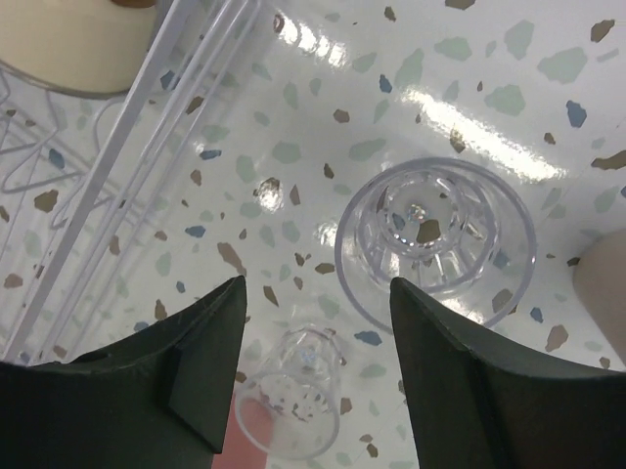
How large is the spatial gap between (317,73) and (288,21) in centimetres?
3.5

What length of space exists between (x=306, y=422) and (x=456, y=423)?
263mm

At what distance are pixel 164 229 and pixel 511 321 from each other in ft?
0.83

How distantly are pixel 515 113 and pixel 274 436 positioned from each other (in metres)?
0.30

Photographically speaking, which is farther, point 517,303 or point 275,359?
point 275,359

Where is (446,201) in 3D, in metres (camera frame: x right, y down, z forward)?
(0.079, -0.024, 0.243)

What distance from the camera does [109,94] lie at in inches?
7.53

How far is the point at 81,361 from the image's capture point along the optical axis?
7.2 centimetres

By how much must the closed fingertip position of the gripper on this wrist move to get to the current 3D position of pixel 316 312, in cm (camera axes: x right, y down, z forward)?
(-0.2, 3.5, 13.3)

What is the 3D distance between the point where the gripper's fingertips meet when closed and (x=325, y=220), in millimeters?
116

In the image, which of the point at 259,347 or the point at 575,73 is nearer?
the point at 575,73

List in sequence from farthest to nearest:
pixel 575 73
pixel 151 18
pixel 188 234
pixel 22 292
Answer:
pixel 22 292, pixel 188 234, pixel 575 73, pixel 151 18

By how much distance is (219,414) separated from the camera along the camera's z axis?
110 mm

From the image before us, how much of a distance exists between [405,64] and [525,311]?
17.5 cm

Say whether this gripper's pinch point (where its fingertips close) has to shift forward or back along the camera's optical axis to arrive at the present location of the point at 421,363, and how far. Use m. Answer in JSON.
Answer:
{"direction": "back", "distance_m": 0.046}

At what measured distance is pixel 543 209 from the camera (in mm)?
233

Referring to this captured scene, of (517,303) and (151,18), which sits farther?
(517,303)

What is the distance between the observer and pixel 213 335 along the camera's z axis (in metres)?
0.10

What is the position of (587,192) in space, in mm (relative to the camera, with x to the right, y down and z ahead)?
(158, -28, 226)

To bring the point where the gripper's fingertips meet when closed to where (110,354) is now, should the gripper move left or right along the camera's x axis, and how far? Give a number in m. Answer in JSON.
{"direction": "left", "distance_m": 0.040}

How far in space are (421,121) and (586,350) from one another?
0.19m

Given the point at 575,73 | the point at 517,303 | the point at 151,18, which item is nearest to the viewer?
the point at 151,18

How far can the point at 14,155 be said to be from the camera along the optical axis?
293 mm

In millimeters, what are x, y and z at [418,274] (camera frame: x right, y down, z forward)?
(66, 23, 259)

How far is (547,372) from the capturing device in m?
0.06

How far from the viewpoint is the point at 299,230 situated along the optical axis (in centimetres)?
26.7

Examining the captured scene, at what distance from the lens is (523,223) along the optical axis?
9.35 inches
